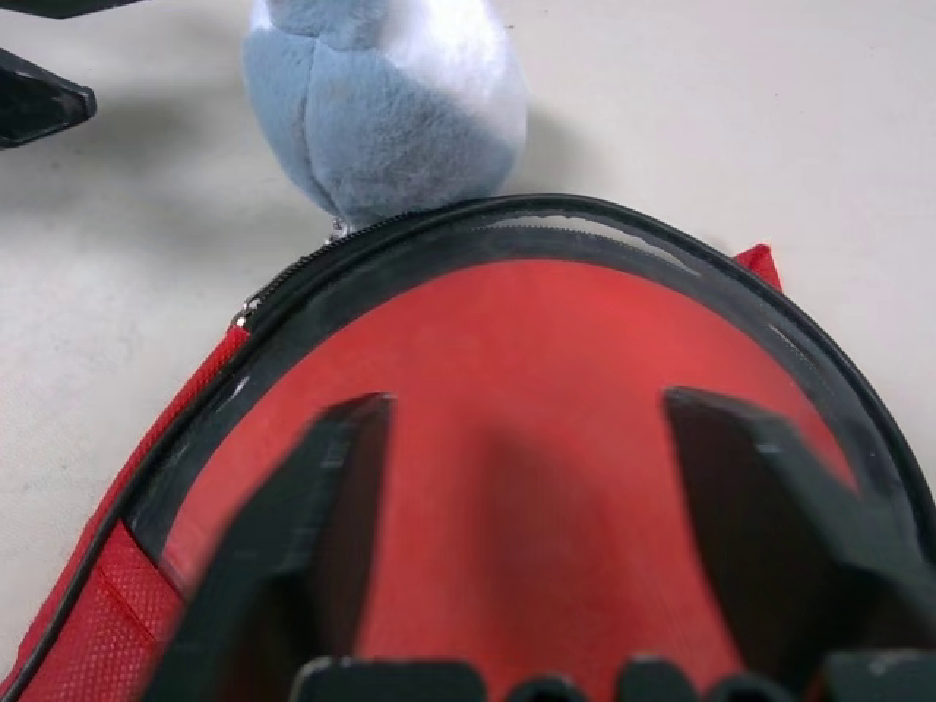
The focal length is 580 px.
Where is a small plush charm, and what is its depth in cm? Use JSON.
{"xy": [388, 103], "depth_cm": 13.4}
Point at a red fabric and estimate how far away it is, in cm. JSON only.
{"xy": [82, 628], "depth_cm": 11.3}
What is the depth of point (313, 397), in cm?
14.1
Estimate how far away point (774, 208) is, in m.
0.203
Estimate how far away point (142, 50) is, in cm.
22.5
